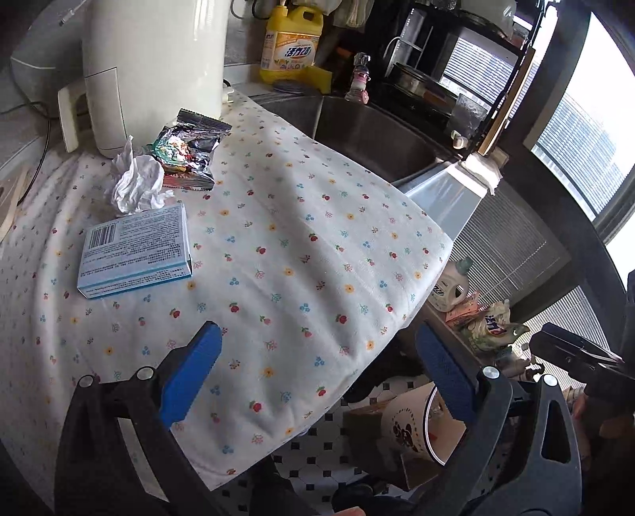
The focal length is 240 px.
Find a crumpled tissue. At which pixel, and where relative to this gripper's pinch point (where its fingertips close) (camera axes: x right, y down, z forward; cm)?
(137, 183), offset (-15.5, -9.6, 3.3)

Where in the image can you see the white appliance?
(155, 60)

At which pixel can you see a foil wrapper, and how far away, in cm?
[191,153], 22.0 cm

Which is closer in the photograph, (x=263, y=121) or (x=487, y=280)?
(x=263, y=121)

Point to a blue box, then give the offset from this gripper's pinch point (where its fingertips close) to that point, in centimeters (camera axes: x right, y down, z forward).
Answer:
[135,250], offset (-14.0, -3.8, 2.0)

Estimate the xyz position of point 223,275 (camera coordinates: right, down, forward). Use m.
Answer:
(-0.074, 0.017, 0.182)

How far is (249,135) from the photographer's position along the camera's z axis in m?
0.28

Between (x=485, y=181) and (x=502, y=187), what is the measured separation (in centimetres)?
27.4

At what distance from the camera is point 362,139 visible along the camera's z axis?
0.56m

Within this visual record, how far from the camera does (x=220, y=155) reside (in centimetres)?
27.1

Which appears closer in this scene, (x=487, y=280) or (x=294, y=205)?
(x=294, y=205)

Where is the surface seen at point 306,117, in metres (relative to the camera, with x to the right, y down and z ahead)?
(-0.025, -0.328, 0.520)

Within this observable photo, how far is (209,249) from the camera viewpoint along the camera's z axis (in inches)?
7.59

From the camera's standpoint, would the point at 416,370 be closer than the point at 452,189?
No

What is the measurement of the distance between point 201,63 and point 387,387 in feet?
4.22

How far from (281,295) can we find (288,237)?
0.05 metres

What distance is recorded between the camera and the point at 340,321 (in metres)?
0.18

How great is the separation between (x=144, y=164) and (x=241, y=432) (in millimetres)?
226

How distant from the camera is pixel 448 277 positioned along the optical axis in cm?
77.9

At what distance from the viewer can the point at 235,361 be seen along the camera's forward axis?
0.15 meters

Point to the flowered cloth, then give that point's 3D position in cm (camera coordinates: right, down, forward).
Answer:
[302,254], at (-1.2, 0.0, 20.3)

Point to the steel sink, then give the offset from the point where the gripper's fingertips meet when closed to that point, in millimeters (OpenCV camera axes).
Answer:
(369, 131), offset (129, -336, 406)

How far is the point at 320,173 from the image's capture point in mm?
261
